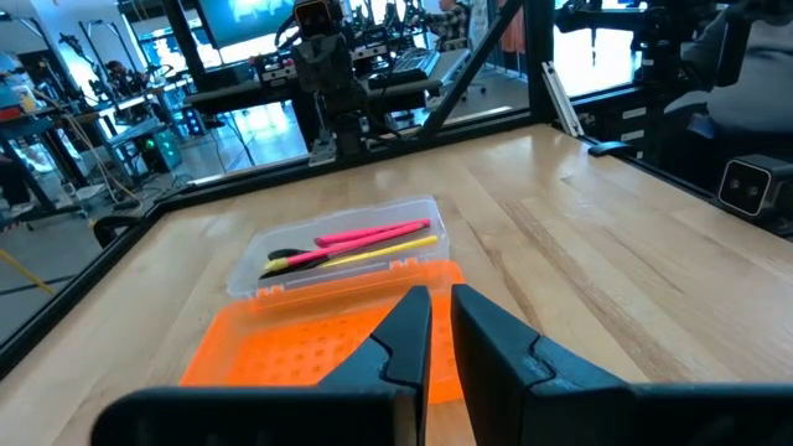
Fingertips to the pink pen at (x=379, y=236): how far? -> 365 mm
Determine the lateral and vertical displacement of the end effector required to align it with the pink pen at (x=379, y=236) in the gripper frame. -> left: 35 mm and down: 115 mm
